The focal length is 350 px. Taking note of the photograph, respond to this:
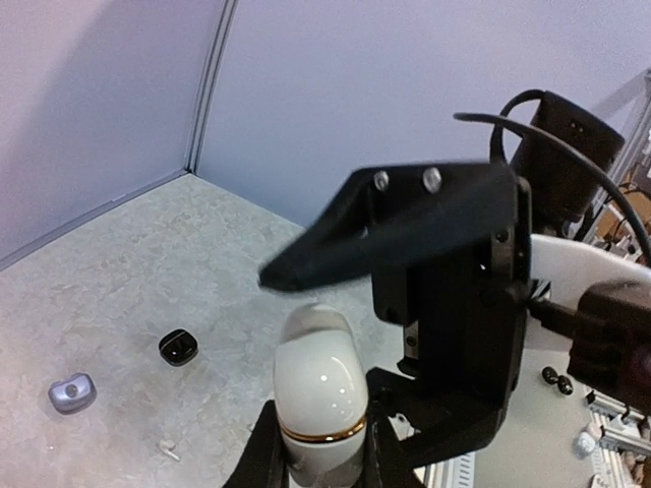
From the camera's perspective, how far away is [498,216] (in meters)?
0.10

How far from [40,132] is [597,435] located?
125.4 cm

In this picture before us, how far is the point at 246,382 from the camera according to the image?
45.3cm

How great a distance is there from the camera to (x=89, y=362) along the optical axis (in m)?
0.38

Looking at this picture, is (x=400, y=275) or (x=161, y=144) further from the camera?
(x=161, y=144)

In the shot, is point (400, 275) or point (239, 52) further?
point (239, 52)

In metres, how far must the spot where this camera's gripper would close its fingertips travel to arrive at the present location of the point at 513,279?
0.09

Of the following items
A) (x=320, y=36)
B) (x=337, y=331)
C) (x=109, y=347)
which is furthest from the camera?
(x=320, y=36)

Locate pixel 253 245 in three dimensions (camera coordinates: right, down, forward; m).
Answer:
(-0.147, 0.013, 0.728)

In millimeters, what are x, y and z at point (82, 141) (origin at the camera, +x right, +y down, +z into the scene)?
(-462, -188, 540)

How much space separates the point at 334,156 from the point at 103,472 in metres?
0.77

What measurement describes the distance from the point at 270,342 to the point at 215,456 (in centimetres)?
21.3

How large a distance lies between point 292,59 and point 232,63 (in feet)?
0.56

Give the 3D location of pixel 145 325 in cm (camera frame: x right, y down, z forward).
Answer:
(-26.8, 13.1, 46.8)

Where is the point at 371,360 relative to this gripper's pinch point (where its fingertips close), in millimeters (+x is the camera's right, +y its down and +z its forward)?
(84, 155, 472)

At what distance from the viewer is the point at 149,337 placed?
1.489 ft

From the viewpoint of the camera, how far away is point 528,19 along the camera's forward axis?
0.55 meters

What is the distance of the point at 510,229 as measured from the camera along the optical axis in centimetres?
11.6

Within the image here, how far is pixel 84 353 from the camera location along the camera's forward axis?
1.262 feet

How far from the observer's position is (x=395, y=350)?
603 millimetres

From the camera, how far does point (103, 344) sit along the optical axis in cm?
41.0

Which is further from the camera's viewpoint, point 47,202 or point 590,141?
point 47,202

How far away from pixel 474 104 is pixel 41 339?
35.67 inches

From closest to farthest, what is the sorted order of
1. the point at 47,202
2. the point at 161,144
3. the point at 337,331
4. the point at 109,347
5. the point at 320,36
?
the point at 337,331, the point at 109,347, the point at 47,202, the point at 320,36, the point at 161,144

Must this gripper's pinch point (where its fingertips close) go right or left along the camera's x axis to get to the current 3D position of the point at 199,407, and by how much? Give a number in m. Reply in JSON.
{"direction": "left", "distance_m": 0.160}

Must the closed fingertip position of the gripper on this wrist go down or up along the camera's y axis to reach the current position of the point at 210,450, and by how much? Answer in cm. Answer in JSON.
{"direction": "down", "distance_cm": 20.4}

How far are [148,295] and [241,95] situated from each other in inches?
22.54
